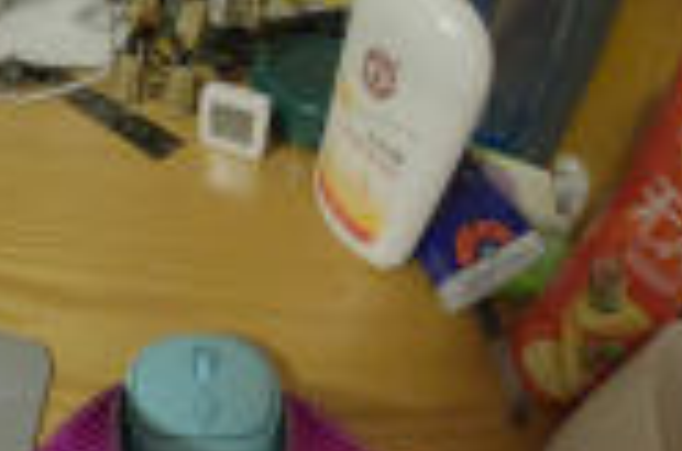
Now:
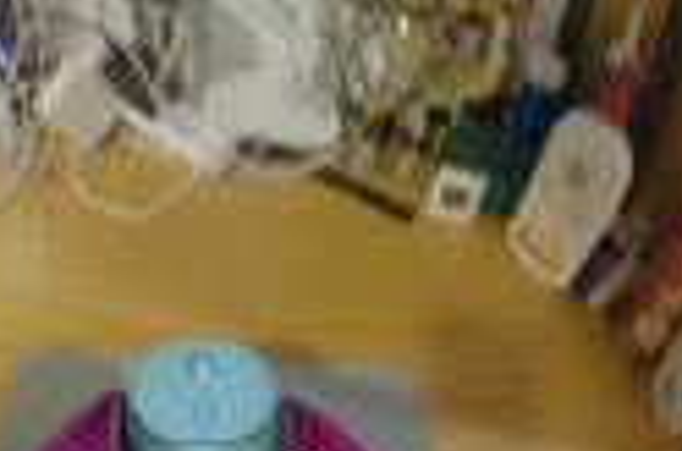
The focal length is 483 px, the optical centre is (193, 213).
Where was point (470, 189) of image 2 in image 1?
[250, 110]
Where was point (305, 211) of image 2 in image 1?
[32, 139]
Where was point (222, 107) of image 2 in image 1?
[1, 31]
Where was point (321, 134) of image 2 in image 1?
[95, 52]
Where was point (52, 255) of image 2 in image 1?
out of view
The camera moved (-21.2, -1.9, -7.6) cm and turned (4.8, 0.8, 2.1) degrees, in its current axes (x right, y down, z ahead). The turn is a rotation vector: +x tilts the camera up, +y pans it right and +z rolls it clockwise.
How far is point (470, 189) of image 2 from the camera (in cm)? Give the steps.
In image 1: (250, 110)
Lens distortion: too large to triangulate
Depth ~ 37.2 cm
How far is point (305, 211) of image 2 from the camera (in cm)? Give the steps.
In image 1: (32, 139)
Lens distortion: too large to triangulate
Depth ~ 39.9 cm
